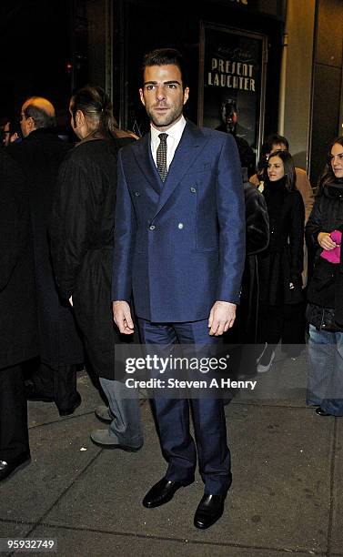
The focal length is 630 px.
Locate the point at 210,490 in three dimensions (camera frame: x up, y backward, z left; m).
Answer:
(-1.11, -3.28, -0.20)

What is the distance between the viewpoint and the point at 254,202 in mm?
4496

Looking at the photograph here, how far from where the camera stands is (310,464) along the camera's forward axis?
3.85 metres

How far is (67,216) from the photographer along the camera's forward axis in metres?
3.64

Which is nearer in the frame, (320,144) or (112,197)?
(112,197)

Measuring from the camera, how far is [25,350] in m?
3.60

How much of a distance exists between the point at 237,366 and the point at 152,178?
2.49m

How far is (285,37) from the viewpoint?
29.5 feet

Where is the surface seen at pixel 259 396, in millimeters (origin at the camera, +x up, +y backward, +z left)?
(-936, -4984, -701)

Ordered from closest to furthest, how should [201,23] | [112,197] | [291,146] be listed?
[112,197]
[201,23]
[291,146]

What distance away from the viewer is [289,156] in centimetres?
536

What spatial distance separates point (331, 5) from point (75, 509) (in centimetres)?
889

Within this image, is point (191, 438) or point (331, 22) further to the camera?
point (331, 22)

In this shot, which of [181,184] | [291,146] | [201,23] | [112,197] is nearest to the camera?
[181,184]

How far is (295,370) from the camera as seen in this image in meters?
5.60

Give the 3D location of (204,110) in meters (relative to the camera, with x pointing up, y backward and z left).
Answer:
(2.18, -8.14, -0.42)

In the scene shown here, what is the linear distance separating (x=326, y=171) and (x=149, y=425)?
222 centimetres

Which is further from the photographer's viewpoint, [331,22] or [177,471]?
[331,22]

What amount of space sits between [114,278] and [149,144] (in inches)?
29.1

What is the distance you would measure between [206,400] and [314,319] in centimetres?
158

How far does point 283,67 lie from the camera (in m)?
9.09

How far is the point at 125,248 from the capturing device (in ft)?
11.0

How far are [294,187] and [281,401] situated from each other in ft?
5.93
